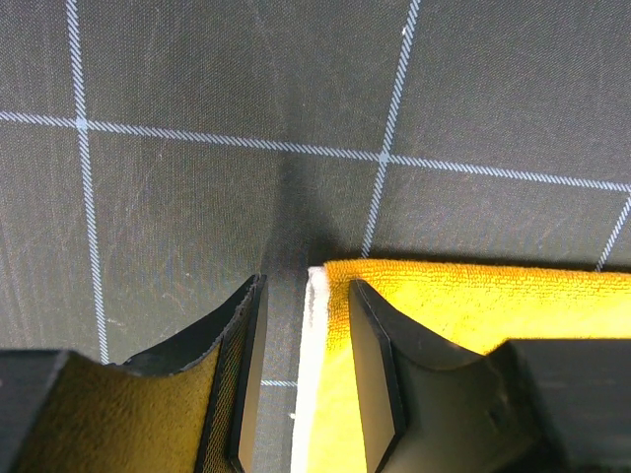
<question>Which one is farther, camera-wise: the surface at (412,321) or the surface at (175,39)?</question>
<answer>the surface at (175,39)</answer>
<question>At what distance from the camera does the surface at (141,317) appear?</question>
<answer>~159mm</answer>
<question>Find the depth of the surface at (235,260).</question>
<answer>~152mm</answer>
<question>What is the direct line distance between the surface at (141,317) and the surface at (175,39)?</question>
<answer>~107mm</answer>
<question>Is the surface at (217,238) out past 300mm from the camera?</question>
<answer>nope</answer>
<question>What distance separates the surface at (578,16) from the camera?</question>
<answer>~126mm</answer>
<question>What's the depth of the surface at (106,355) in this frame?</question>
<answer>~166mm</answer>
